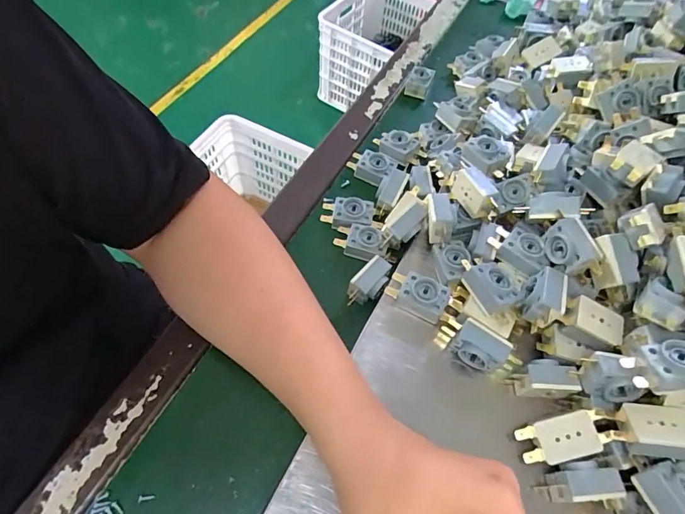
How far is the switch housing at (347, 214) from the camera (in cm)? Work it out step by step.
Edges: (321, 215), (373, 215)
Real span ≈ 4.9 cm
Span in pixels = 373 − 321 = 52 px
Focal length ≈ 430 px
Depth = focal length × real span / span in pixels = 430 × 4.9 / 52 = 40.5 cm
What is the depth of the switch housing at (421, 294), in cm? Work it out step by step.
Edges: (391, 279), (446, 306)
Real span ≈ 4.9 cm
Span in pixels = √((446 − 391)² + (306 − 279)²) = 61 px
Depth = focal length × real span / span in pixels = 430 × 4.9 / 61 = 34.5 cm
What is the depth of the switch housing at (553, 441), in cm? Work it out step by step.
Edges: (516, 439), (600, 416)
Real span ≈ 6.0 cm
Span in pixels = √((600 − 516)² + (439 − 416)²) = 87 px
Depth = focal length × real span / span in pixels = 430 × 6.0 / 87 = 29.7 cm
